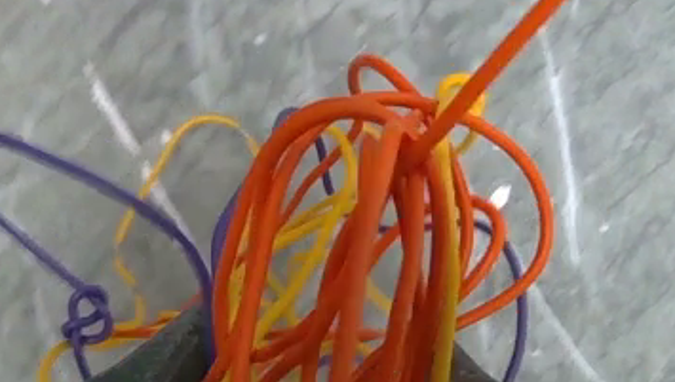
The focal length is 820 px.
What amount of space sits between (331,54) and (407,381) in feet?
0.395

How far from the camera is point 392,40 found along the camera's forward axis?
0.232m

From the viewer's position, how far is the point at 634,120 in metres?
0.261

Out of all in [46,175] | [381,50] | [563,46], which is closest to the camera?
[46,175]

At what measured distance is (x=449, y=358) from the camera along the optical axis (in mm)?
111

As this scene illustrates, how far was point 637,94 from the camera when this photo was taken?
262 millimetres

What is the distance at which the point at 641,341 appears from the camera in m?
0.252

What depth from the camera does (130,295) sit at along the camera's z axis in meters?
0.198

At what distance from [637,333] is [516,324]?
0.045m

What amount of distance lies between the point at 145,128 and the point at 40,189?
0.029 meters

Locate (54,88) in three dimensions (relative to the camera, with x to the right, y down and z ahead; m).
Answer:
(-0.067, -0.024, 0.197)

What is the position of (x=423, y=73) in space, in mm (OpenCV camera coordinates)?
(24, -33, 234)

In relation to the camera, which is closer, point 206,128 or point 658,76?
point 206,128

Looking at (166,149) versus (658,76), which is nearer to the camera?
(166,149)

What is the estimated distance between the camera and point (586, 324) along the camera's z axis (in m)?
0.246

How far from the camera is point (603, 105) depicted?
10.11 inches

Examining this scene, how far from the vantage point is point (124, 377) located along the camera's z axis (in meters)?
0.103

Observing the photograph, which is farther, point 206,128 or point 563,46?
point 563,46

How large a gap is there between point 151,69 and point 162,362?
0.113 meters

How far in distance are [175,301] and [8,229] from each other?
0.139 ft

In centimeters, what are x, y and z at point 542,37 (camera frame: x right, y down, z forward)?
(6.3, -4.7, 25.1)

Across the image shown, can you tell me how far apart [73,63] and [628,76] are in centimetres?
16.8

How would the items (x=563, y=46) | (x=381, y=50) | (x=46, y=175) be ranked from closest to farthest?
(x=46, y=175) < (x=381, y=50) < (x=563, y=46)
